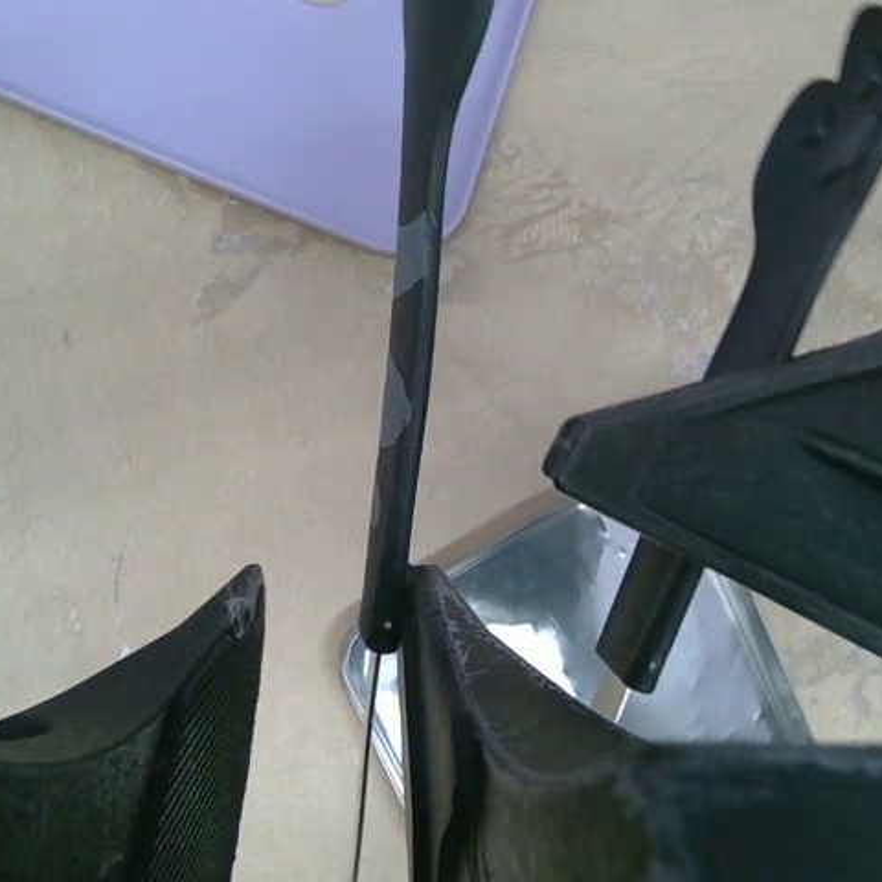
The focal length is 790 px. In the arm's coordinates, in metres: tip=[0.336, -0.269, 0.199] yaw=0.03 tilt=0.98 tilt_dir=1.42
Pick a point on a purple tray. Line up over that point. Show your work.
Purple tray: pixel (243, 90)
Spot straight below the gripper: (347, 582)
Error right in the image ≈ -0.011 m
Error up in the image ≈ 0.199 m
Image right, in the arm's axes = (cos(yaw), sin(yaw)) = (cos(0.03), sin(0.03)) = (1.000, 0.030)
Image up, in the arm's axes = (-sin(yaw), cos(yaw)) = (-0.030, 1.000)
Move = error right × image right + error up × image up = -0.011 × (1.000, 0.030) + 0.199 × (-0.030, 1.000) = (-0.017, 0.199) m
New position = tip + move = (0.336, -0.269) + (-0.017, 0.199) = (0.319, -0.070) m
Distance to move = √((-0.017)² + 0.199²) = 0.200 m
Already lined up (within 0.02 m)? 0.200 ≥ 0.02, so no
